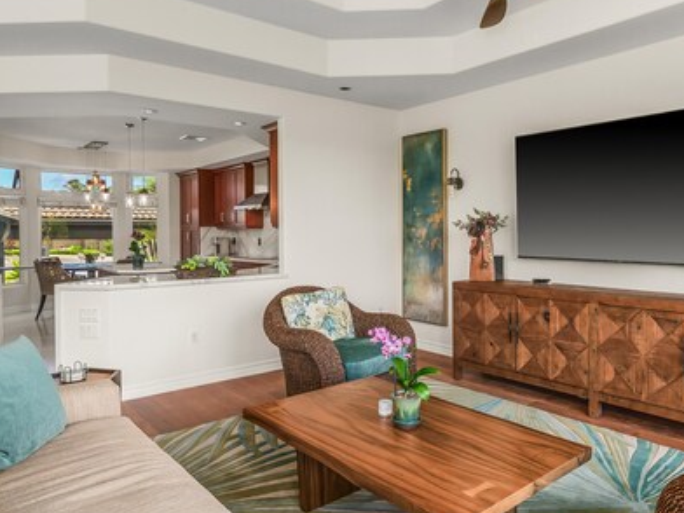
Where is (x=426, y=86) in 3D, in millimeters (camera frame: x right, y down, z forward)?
(789, -1551, 4842)

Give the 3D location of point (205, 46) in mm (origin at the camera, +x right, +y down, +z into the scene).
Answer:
(-944, -1494, 4007)

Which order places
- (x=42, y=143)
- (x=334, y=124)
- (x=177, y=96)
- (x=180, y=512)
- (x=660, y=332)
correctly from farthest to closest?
(x=42, y=143)
(x=334, y=124)
(x=177, y=96)
(x=660, y=332)
(x=180, y=512)

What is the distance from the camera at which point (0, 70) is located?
14.6 ft

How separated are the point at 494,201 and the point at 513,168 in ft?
1.17

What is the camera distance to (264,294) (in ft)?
16.7

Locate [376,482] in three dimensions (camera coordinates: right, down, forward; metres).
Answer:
(0.12, 0.77, 1.82)

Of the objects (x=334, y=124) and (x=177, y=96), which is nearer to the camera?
(x=177, y=96)

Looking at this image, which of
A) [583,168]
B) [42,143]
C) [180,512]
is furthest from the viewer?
[42,143]

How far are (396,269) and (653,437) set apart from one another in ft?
10.6

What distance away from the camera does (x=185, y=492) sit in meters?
1.80

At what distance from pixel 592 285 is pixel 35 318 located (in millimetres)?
7516

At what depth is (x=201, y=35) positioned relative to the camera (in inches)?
157

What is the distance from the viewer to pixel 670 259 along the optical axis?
133 inches

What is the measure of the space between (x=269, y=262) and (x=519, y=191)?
4.09 m

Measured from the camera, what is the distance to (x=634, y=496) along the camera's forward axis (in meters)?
2.39

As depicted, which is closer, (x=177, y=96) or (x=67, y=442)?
(x=67, y=442)

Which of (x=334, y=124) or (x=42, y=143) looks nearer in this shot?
(x=334, y=124)

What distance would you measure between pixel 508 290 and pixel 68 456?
301 centimetres

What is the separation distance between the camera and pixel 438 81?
4664 millimetres

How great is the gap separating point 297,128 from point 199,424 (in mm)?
2792

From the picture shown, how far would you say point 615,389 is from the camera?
132 inches

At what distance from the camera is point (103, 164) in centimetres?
932
